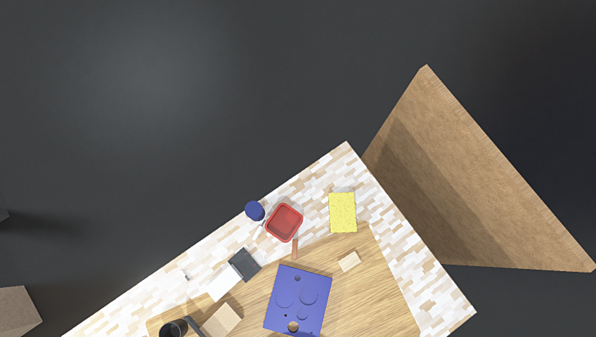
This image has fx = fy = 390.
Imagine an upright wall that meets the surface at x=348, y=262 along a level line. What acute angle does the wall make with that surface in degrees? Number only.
90
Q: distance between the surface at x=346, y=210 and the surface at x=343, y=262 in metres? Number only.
0.123
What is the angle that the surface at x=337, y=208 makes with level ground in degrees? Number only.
0
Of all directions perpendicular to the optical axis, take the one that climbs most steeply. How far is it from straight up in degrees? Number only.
77
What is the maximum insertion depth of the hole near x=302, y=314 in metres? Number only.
0.006
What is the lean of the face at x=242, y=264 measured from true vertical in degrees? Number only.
90
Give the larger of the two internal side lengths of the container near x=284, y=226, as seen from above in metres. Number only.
0.069
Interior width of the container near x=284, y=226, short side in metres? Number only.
0.060
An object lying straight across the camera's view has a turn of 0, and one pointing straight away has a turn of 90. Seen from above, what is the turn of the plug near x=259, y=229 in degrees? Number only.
60
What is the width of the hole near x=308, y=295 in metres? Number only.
0.044
